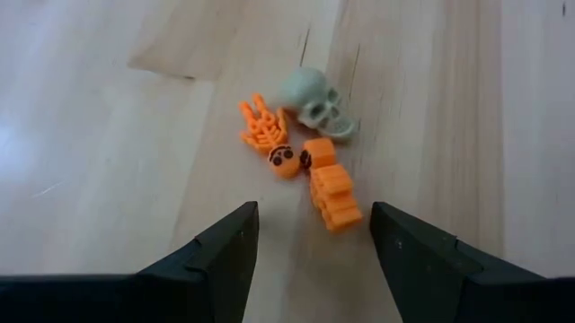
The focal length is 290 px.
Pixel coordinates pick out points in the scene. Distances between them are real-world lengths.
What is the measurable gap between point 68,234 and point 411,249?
12.5cm

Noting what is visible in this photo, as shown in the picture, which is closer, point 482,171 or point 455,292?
point 455,292

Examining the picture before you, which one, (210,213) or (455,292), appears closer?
(455,292)

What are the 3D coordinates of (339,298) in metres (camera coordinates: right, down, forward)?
(0.018, 0.048, 0.104)

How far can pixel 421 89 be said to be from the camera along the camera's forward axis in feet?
0.399

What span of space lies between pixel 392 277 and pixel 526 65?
108 mm

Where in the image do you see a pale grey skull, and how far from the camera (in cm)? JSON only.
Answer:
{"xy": [316, 101], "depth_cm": 10.5}

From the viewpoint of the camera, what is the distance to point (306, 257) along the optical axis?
10.8 centimetres

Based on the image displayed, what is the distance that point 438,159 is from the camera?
11.4 cm

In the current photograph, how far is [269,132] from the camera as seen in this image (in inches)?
4.28

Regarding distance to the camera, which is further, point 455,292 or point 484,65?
point 484,65

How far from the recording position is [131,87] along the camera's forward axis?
0.419 ft

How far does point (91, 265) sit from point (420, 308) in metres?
0.116

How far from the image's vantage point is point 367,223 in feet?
0.360

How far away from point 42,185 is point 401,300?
14.2cm

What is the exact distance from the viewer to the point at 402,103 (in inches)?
4.74

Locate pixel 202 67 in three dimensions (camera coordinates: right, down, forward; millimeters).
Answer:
(-39, -43, 128)

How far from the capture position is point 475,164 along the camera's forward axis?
0.113 meters
